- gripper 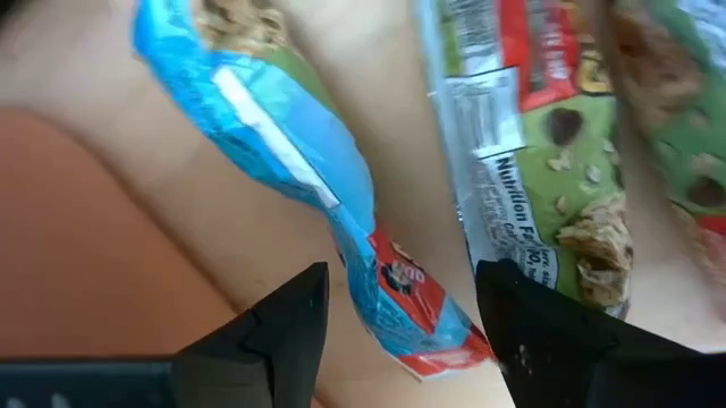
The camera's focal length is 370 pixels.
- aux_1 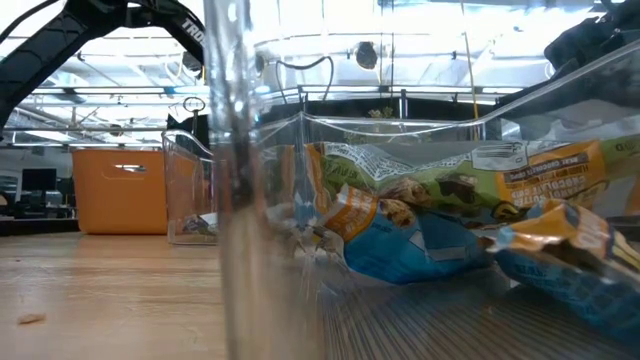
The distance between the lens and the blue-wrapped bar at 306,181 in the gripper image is 9 cm.
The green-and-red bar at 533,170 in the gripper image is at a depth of 9 cm.
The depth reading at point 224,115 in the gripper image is 8 cm.
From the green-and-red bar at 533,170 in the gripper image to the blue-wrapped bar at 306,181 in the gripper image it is 5 cm.
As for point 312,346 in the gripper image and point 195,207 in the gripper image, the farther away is point 195,207 in the gripper image.
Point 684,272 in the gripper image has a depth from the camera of 10 cm.
